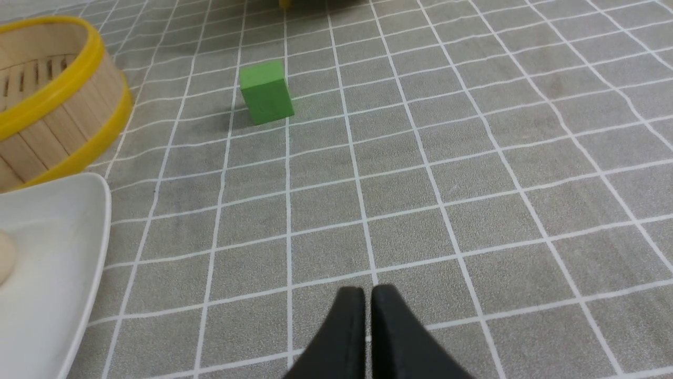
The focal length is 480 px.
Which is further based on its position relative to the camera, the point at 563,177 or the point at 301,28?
the point at 301,28

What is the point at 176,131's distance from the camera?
390mm

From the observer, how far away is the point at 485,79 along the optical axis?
37.1 cm

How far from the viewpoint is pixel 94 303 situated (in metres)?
0.273

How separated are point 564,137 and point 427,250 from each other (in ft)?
0.418

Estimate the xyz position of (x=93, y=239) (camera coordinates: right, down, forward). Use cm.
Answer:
(-15.0, 2.8, 29.6)

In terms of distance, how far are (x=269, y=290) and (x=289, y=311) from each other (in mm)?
19

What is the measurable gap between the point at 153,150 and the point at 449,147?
227mm

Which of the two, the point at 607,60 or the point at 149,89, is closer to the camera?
the point at 607,60

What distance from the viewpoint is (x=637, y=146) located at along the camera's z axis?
29.3 centimetres

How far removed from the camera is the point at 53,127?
0.350 metres

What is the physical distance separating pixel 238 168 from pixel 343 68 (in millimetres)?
143

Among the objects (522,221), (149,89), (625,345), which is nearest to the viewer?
(625,345)

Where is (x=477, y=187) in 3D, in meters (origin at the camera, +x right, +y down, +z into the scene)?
(0.086, -0.004, 0.291)

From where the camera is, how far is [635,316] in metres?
0.217

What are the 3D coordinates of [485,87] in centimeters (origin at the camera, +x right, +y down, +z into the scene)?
(11.3, -8.1, 36.4)

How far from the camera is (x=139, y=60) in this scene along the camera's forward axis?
498 millimetres

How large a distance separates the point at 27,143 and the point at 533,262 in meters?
0.343

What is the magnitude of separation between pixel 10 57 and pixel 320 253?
0.404m

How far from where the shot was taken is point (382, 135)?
0.344 metres

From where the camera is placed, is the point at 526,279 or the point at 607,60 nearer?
the point at 526,279

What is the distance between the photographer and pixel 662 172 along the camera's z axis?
0.275 meters

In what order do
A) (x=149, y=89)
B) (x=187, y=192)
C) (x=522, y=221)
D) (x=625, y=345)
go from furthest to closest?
(x=149, y=89) → (x=187, y=192) → (x=522, y=221) → (x=625, y=345)
